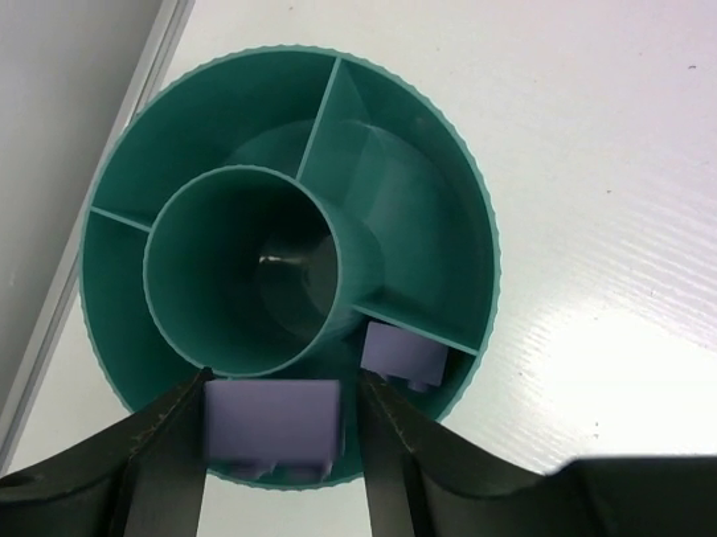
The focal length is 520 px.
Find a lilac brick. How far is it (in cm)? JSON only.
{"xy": [400, 353], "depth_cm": 19.6}
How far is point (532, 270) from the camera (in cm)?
23.8
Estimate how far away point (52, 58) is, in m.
0.304
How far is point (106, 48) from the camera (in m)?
0.331
